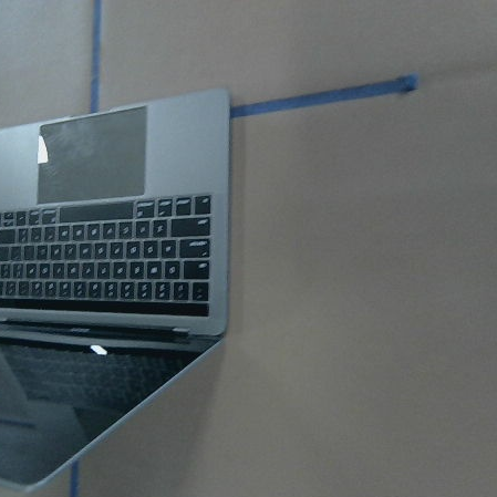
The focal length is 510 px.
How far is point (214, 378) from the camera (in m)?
0.426
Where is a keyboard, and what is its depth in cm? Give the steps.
Location: (134, 257)
Opposite edges: (96, 310), (99, 203)
Size in the image = √((99 - 96)² + (310 - 203)²) = 107 px
Real size ≈ 10.2 cm
Distance from the camera = focal length · real size / size in the image = 510 · 10.2 / 107 = 48.6 cm
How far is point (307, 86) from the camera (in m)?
0.410
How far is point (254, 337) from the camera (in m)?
0.413
